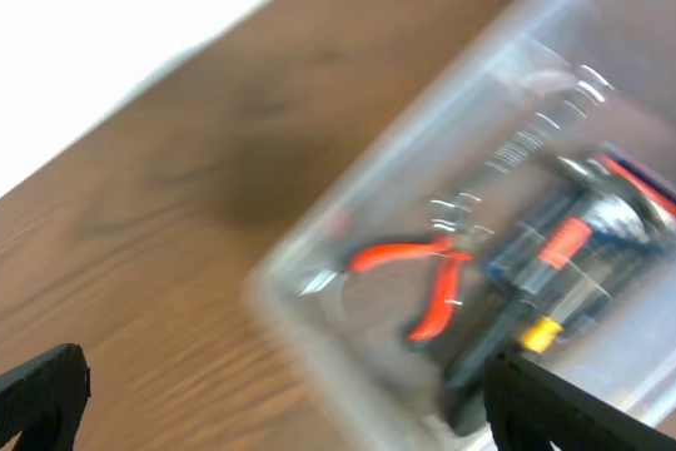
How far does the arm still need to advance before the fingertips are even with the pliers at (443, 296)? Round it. 19 cm
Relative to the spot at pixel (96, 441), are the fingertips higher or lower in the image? Higher
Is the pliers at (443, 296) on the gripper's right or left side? Right
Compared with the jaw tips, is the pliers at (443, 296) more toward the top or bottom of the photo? Top
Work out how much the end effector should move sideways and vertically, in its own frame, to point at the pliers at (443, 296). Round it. Right by 12 cm, down by 11 cm
